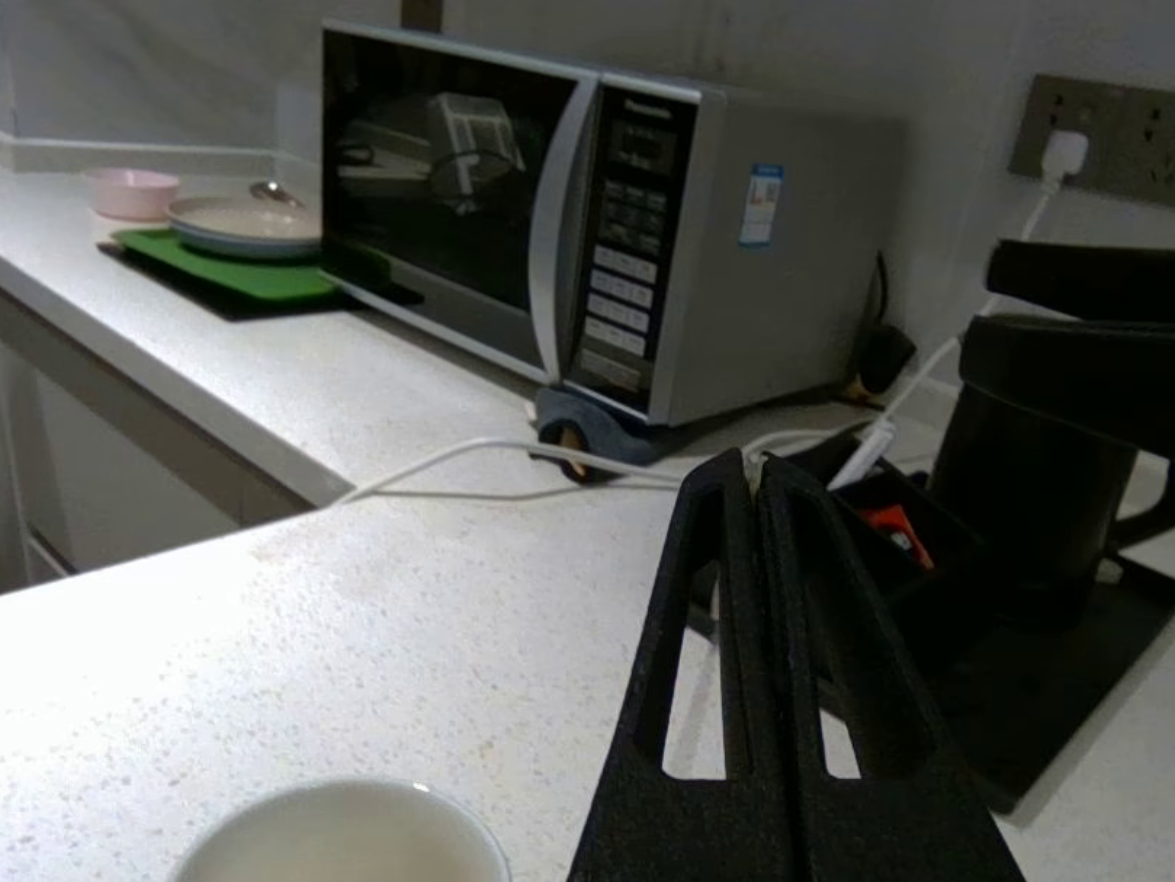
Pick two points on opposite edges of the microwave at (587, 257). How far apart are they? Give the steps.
Real size ≈ 54.5 cm
Edge pixels: (322, 210), (852, 304)
Size in the image = sqrt((852 - 322)^2 + (304 - 210)^2) = 538 px
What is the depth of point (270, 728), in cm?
44.3
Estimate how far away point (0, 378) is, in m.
1.173
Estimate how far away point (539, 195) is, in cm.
75.1
